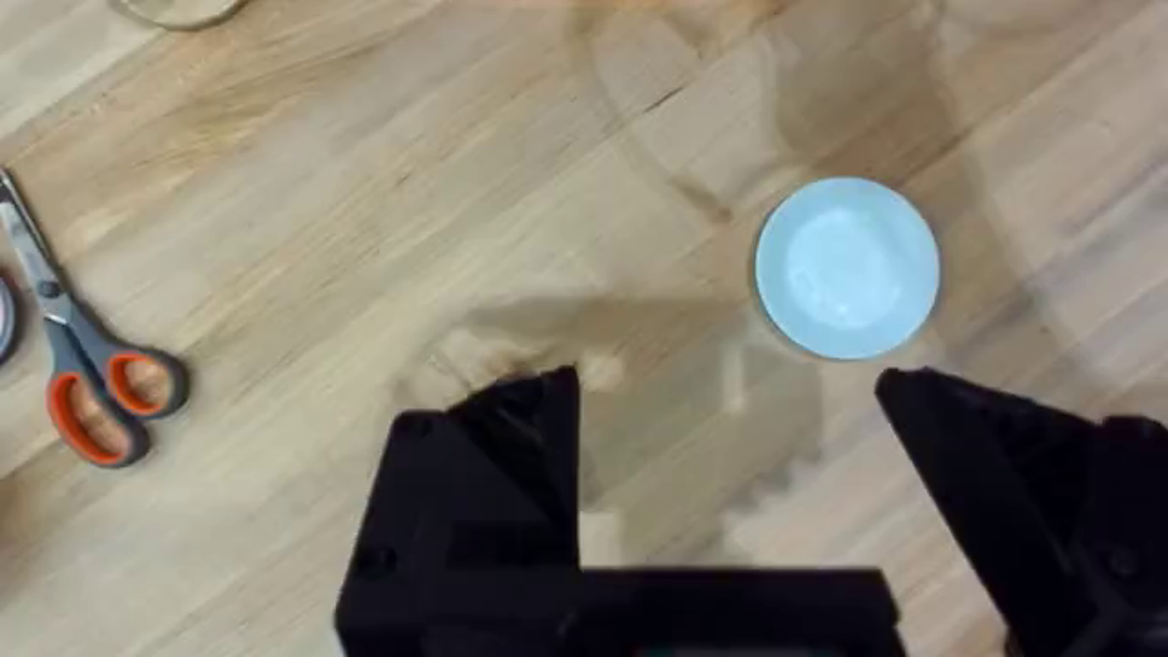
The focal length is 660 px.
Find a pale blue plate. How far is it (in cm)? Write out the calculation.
Location: (845, 258)
Endpoints: (783, 203), (912, 332)
Apparent size = √((912 - 783)² + (332 - 203)²) = 182 px
Real size ≈ 11.3 cm
Depth = focal length · real size / apparent size = 660 · 11.3 / 182 = 41.0 cm
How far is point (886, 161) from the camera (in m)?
0.428
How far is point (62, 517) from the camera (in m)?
0.413
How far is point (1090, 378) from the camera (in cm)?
42.0
